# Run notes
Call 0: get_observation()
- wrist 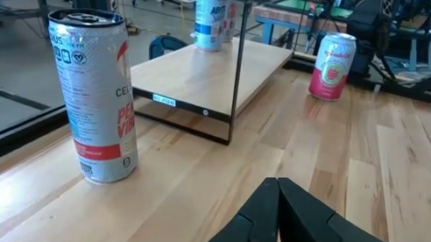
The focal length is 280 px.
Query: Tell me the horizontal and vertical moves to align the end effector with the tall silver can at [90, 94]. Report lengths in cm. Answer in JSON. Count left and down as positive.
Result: {"left_cm": 14.7, "down_cm": -1.2}
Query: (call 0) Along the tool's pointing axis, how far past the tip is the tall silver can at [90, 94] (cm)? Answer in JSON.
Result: {"estimate_cm": 13.9}
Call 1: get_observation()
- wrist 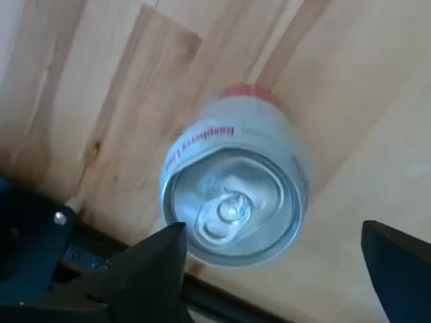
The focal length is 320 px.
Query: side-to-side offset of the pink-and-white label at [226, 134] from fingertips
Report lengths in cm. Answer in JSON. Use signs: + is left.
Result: {"left_cm": 1.8}
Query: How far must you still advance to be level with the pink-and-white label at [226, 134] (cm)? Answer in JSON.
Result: {"estimate_cm": 2.5}
